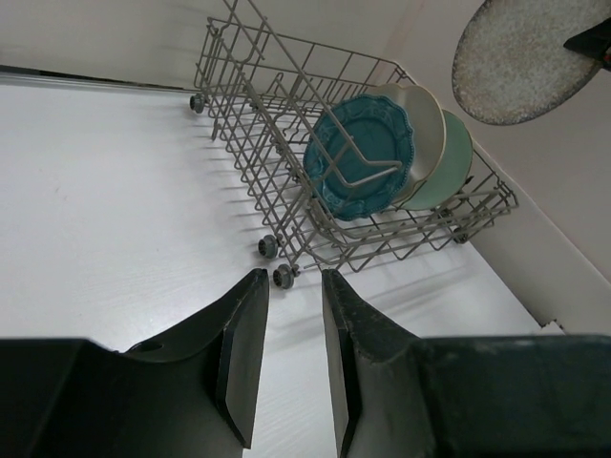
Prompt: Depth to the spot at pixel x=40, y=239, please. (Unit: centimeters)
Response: roughly 42.4cm

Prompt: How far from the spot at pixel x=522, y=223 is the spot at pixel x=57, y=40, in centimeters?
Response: roughly 92.1cm

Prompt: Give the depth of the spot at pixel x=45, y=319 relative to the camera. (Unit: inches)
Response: roughly 14.8in

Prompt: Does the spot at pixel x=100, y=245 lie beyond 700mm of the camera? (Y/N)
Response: N

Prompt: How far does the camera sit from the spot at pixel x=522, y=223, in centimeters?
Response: roughly 79.4cm

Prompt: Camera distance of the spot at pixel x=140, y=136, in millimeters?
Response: roughly 595mm

